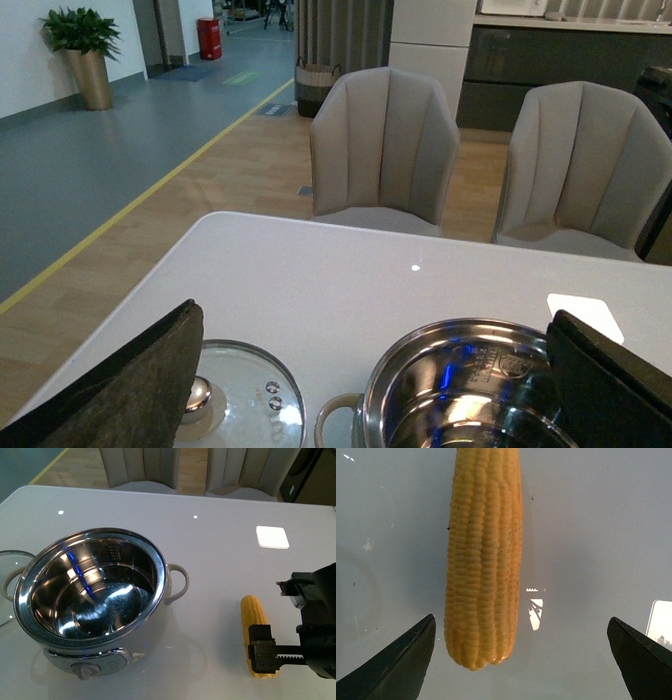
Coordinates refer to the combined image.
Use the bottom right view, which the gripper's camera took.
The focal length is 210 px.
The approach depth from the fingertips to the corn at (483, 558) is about 3 cm.
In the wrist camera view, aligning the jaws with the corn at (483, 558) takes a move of 2 cm left and 2 cm up.
